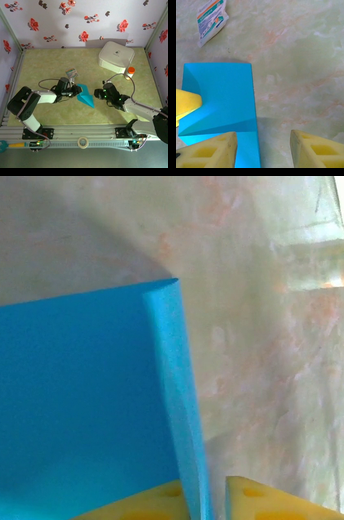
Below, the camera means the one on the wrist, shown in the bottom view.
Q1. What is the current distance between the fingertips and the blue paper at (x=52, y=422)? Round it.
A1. My estimate: 0.05 metres.

